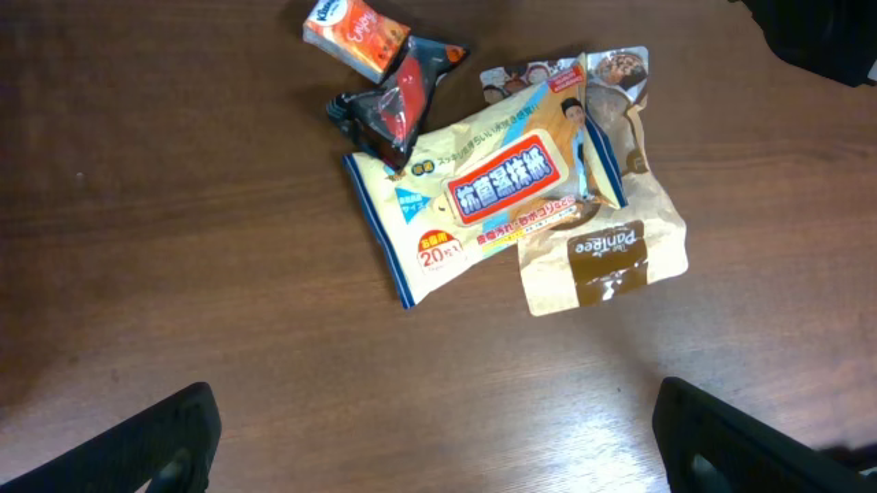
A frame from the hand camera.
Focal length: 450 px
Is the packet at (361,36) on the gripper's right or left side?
left
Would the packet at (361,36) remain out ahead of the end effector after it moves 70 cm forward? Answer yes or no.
no
